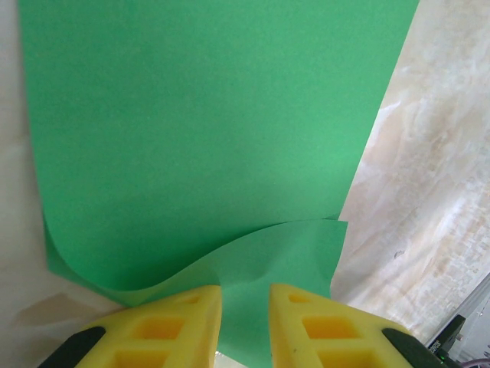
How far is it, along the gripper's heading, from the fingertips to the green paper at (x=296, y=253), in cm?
2.1 cm
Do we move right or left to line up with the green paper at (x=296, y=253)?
right
